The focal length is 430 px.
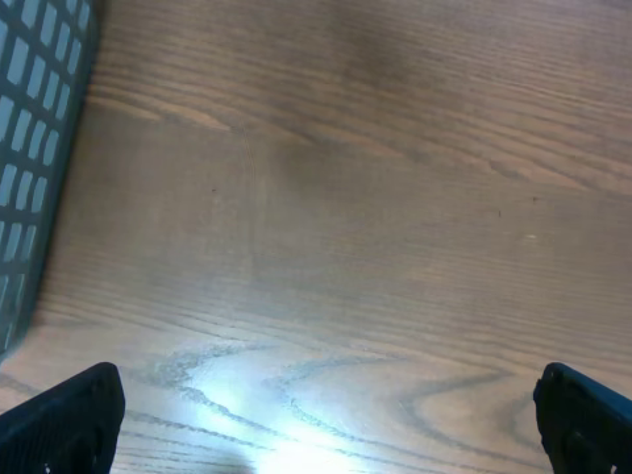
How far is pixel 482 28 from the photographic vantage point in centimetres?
40.9

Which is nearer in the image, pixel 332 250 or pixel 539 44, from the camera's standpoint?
pixel 332 250

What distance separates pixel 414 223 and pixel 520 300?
0.406 ft

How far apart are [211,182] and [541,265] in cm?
31.4

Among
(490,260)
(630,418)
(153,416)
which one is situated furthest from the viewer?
(490,260)

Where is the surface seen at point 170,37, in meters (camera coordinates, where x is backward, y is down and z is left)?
(-0.389, -0.181, 0.132)

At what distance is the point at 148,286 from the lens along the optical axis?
14.70 inches

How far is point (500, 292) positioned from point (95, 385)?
1.227ft

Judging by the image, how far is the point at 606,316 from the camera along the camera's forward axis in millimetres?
395

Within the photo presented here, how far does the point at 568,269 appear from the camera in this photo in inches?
15.61

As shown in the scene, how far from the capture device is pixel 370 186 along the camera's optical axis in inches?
15.39

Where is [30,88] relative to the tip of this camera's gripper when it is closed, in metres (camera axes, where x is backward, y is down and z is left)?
(-0.183, -0.129, 0.185)

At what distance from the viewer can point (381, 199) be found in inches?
15.38

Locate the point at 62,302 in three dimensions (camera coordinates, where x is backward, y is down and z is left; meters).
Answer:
(-0.368, 0.056, 0.216)

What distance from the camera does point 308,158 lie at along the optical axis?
1.277 feet

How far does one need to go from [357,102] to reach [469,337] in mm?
240

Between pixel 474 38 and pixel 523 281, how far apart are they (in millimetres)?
237

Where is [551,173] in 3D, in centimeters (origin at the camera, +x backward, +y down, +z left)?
(-40.2, -6.1, -22.5)

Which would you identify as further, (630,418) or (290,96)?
(290,96)

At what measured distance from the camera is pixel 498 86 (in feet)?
1.329

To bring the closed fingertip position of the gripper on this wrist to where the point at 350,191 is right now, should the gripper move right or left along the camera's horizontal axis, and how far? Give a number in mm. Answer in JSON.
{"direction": "right", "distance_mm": 31}

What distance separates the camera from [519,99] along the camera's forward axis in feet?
1.330

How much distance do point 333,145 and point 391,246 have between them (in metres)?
0.107

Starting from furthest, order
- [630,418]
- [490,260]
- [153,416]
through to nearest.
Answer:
[490,260]
[153,416]
[630,418]

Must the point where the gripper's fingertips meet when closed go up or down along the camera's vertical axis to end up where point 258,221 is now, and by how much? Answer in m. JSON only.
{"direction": "up", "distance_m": 0.047}

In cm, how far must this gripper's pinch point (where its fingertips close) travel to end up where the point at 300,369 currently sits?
29.4

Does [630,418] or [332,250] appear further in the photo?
[332,250]
